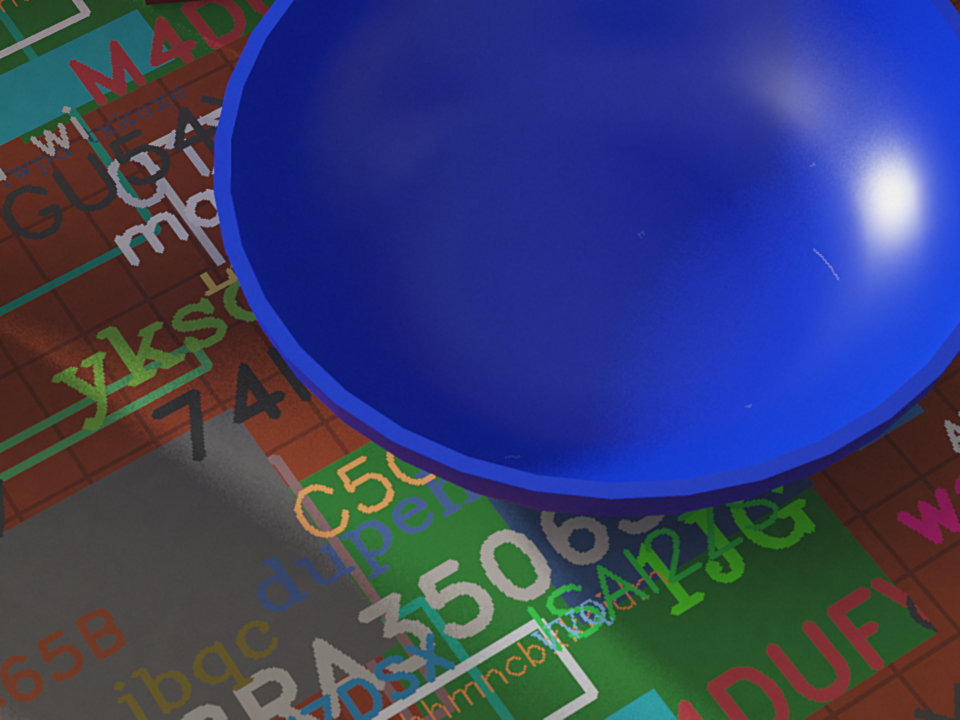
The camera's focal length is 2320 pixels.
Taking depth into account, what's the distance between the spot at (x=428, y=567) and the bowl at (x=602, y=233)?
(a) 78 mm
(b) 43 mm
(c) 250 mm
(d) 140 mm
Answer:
(a)
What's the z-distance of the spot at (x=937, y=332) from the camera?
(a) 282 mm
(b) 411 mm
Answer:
(b)
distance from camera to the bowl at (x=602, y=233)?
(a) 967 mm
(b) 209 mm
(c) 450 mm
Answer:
(c)
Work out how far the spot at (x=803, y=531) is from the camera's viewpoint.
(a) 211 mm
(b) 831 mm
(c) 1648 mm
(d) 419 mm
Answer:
(d)
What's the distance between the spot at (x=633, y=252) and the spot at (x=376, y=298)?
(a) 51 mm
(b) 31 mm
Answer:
(a)
